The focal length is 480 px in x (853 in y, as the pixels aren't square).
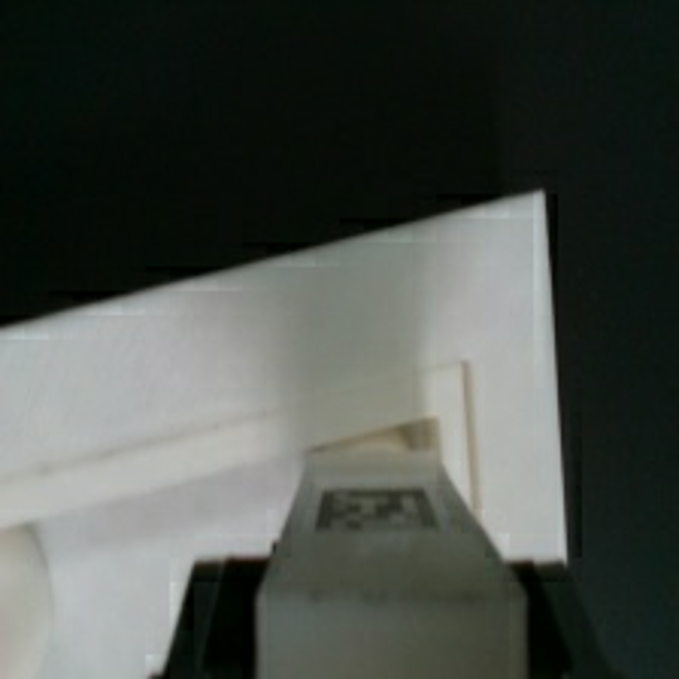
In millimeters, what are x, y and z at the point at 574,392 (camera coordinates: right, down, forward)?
(68, 10, 143)

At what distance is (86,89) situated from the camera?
13.6 centimetres

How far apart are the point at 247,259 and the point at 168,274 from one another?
2.3 centimetres

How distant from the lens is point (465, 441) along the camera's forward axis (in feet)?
0.37

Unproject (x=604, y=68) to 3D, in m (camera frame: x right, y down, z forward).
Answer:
(0.074, -0.042, 0.136)

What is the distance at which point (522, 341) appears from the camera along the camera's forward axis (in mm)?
112

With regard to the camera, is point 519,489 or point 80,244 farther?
point 80,244

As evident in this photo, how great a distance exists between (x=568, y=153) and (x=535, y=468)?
0.06 metres

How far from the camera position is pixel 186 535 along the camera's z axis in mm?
146

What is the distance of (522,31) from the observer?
5.33 inches

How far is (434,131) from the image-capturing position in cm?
13.7

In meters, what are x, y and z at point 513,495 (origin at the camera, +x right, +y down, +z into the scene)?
(0.041, 0.022, 0.115)

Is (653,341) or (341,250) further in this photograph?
(653,341)

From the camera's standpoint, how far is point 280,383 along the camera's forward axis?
0.367 feet

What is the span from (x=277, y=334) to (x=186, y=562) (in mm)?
62

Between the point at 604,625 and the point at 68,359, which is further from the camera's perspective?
the point at 604,625

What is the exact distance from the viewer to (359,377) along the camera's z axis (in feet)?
0.37

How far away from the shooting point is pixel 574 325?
0.14m

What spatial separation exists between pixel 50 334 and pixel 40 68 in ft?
0.17

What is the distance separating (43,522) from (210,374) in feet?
0.24
